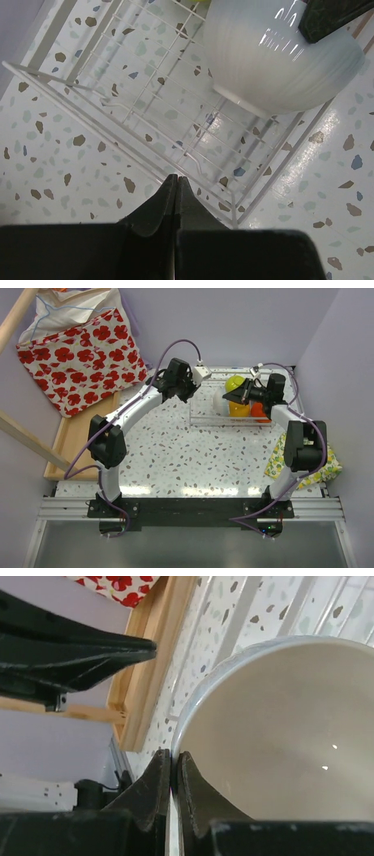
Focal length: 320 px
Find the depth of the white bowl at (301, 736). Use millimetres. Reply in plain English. Measured from the camera, the white bowl at (301, 736) is 172 millimetres away.
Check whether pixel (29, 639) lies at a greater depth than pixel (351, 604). no
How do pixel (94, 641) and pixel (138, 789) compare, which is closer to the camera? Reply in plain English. In the comparison between pixel (94, 641) and pixel (138, 789), the closer to the camera is pixel (138, 789).
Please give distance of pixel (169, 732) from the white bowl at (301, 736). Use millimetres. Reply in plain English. The real-world distance between pixel (169, 732) and the white bowl at (301, 736) is approximately 458 millimetres.
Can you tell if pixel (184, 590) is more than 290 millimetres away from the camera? yes
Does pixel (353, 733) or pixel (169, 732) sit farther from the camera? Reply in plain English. Looking at pixel (353, 733) and pixel (169, 732), the one further back is pixel (169, 732).
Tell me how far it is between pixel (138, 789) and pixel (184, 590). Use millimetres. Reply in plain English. Pixel (138, 789) and pixel (184, 590) are 573 millimetres apart.
